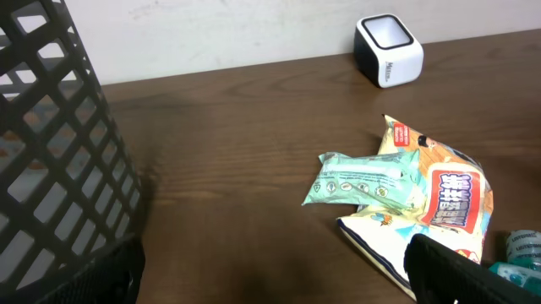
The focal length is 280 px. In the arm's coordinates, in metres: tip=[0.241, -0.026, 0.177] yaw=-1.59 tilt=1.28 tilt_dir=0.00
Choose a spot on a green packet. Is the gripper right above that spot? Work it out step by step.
Green packet: at (374, 180)
Where the gripper would land: below the picture
Offset right in the picture ≈ 0.096 m
Offset up in the picture ≈ 0.141 m
Picture right, in the arm's axes = (cos(yaw), sin(yaw)) = (cos(-1.59), sin(-1.59)) = (-0.019, -1.000)
Picture up, in the arm's axes = (-sin(yaw), cos(yaw)) = (1.000, -0.019)
Move = offset right * picture right + offset up * picture up = 0.096 * (-0.019, -1.000) + 0.141 * (1.000, -0.019) = (0.139, -0.099) m
Target = tip + move = (0.241, -0.026) + (0.139, -0.099) = (0.380, -0.125) m
Length of the move = sqrt(0.139^2 + (-0.099)^2) = 0.171 m
Lined up (within 0.02 m)? 0.171 >= 0.02, so no
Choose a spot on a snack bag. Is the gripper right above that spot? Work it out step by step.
Snack bag: at (453, 218)
Where the gripper would land: below the picture
Offset right in the picture ≈ 0.160 m
Offset up in the picture ≈ 0.098 m
Picture right, in the arm's axes = (cos(yaw), sin(yaw)) = (cos(-1.59), sin(-1.59)) = (-0.019, -1.000)
Picture up, in the arm's axes = (-sin(yaw), cos(yaw)) = (1.000, -0.019)
Move = offset right * picture right + offset up * picture up = 0.160 * (-0.019, -1.000) + 0.098 * (1.000, -0.019) = (0.095, -0.162) m
Target = tip + move = (0.241, -0.026) + (0.095, -0.162) = (0.336, -0.188) m
Length of the move = sqrt(0.095^2 + (-0.162)^2) = 0.188 m
Lined up (within 0.02 m)? 0.188 >= 0.02, so no
